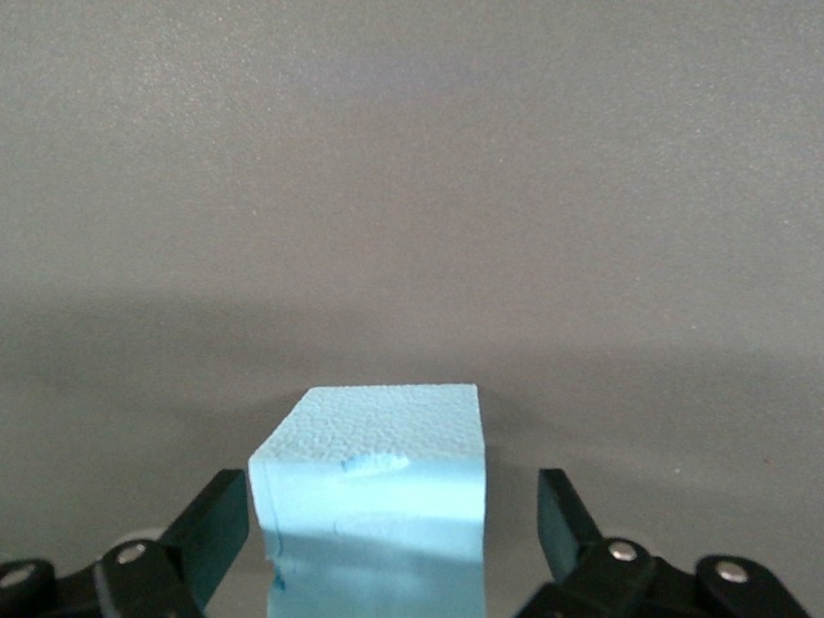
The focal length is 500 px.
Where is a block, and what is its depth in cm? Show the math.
Pixel: (367, 479)
Edge pixels: (254, 501), (484, 501)
Size in pixels = 484 - 254 = 230 px
Actual size: about 5.5 cm
Distance = focal length * actual size / size in pixels = 500 * 5.5 / 230 = 12.0 cm
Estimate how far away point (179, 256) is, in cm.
16.8
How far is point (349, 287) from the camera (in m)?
0.17
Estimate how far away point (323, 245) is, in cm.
16.6
